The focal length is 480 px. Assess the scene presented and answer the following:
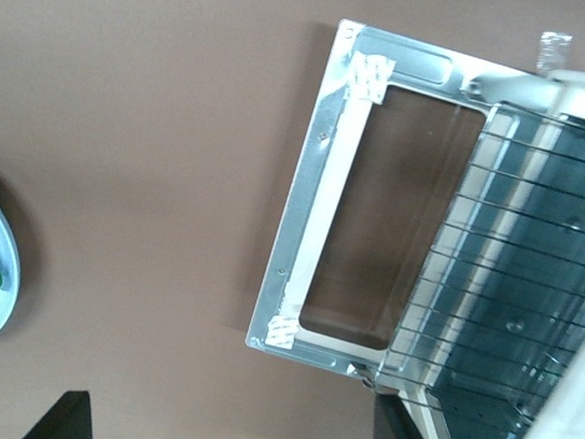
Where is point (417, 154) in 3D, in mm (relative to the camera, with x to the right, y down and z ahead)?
(107, -55, 418)

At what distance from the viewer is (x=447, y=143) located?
0.41 meters

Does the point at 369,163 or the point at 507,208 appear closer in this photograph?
the point at 507,208

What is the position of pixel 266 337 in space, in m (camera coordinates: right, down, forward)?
(-0.024, 0.109, 0.439)

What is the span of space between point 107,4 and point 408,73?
243mm

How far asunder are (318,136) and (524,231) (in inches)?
7.14

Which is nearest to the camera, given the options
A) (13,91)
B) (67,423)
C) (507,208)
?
(67,423)

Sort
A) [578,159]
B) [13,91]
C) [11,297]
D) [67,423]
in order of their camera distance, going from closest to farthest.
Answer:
[67,423] → [578,159] → [13,91] → [11,297]

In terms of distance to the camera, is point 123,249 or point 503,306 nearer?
point 503,306

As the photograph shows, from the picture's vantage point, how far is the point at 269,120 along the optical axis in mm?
408

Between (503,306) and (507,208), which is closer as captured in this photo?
(507,208)

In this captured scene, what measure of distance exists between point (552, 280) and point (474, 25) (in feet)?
0.71

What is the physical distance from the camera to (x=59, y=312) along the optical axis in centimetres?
47.6

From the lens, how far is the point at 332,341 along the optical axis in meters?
0.44

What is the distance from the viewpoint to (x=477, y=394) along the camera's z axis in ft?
1.44

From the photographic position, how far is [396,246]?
1.468 ft

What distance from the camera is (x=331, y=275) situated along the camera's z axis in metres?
0.46

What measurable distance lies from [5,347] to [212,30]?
0.39 metres

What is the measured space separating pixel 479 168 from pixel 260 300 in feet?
0.70

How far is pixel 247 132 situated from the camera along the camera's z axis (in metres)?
0.41

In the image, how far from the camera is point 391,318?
0.47m

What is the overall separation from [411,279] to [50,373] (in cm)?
39.4

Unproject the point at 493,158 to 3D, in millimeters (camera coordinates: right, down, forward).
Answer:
(154, -47, 374)
